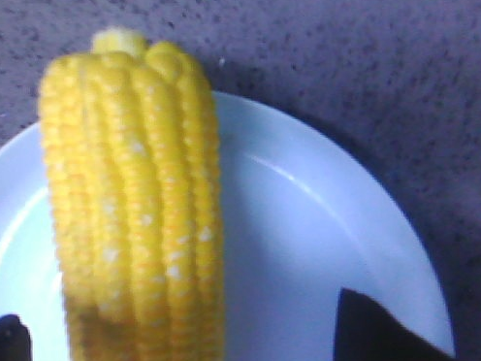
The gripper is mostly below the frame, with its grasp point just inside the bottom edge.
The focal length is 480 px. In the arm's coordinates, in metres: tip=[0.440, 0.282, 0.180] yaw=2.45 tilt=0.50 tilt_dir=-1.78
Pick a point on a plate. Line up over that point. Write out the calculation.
Plate: at (314, 228)
Spot straight below the gripper: (202, 335)
Error right in the picture ≈ 0.031 m
Error up in the picture ≈ 0.030 m
Picture right, in the arm's axes = (cos(yaw), sin(yaw)) = (cos(2.45), sin(2.45)) = (-0.770, 0.638)
Picture up, in the arm's axes = (-sin(yaw), cos(yaw)) = (-0.638, -0.770)
Move = error right * picture right + error up * picture up = 0.031 * (-0.770, 0.638) + 0.030 * (-0.638, -0.770) = (-0.043, -0.003) m
New position = tip + move = (0.440, 0.282) + (-0.043, -0.003) = (0.397, 0.279) m
Length of the move = sqrt((-0.043)^2 + (-0.003)^2) = 0.043 m
Lined up before the move (within 0.02 m)? 0.043 >= 0.02, so no
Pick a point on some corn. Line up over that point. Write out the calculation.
Corn: at (127, 107)
Spot straight below the gripper: (202, 335)
Error right in the picture ≈ -0.013 m
Error up in the picture ≈ 0.059 m
Picture right, in the arm's axes = (cos(yaw), sin(yaw)) = (cos(2.45), sin(2.45)) = (-0.770, 0.638)
Picture up, in the arm's axes = (-sin(yaw), cos(yaw)) = (-0.638, -0.770)
Move = error right * picture right + error up * picture up = -0.013 * (-0.770, 0.638) + 0.059 * (-0.638, -0.770) = (-0.028, -0.054) m
New position = tip + move = (0.440, 0.282) + (-0.028, -0.054) = (0.412, 0.228) m
Length of the move = sqrt((-0.028)^2 + (-0.054)^2) = 0.061 m
Lined up before the move (within 0.02 m)? 0.061 >= 0.02, so no
